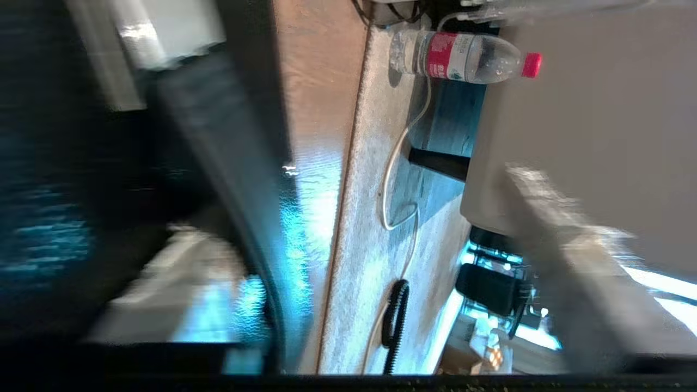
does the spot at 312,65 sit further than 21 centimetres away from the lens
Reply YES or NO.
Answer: YES
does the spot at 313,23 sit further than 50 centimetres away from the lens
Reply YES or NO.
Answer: NO
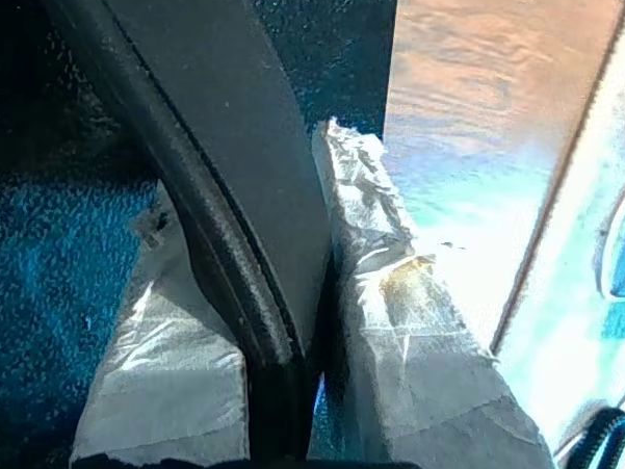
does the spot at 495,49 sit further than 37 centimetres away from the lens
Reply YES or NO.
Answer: YES
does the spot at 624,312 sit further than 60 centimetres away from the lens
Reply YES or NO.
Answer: YES
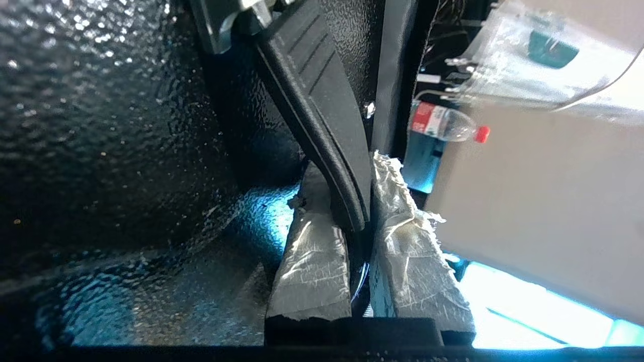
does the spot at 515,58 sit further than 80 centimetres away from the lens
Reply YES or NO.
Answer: NO
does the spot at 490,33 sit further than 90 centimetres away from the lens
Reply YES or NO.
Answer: NO
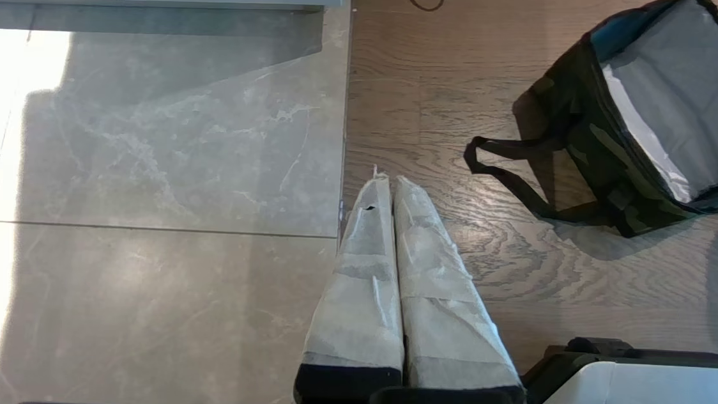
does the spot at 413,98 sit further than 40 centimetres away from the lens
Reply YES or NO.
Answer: YES
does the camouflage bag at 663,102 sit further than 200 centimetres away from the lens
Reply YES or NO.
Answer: NO
